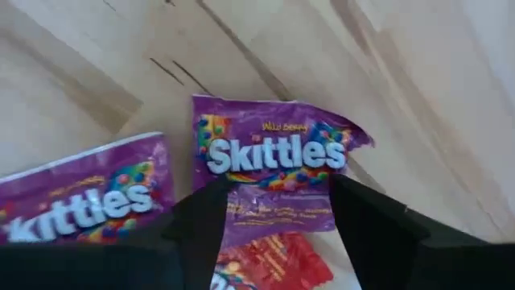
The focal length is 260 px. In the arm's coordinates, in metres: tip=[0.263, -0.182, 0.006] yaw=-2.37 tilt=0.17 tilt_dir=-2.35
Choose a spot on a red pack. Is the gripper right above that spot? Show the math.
Red pack: at (269, 266)
Spot straight below the gripper: (281, 190)
Error right in the image ≈ -0.002 m
Error up in the image ≈ -0.048 m
Image right, in the arm's axes = (cos(yaw), sin(yaw)) = (cos(-2.37), sin(-2.37)) = (-0.717, -0.697)
Image up, in the arm's axes = (-sin(yaw), cos(yaw)) = (0.697, -0.717)
Move = error right × image right + error up × image up = -0.002 × (-0.717, -0.697) + (-0.048) × (0.697, -0.717) = (-0.032, 0.036) m
New position = tip + move = (0.263, -0.182) + (-0.032, 0.036) = (0.231, -0.146) m
Length of the move = √((-0.032)² + 0.036²) = 0.048 m
Lined up (within 0.02 m)? 0.048 ≥ 0.02, so no
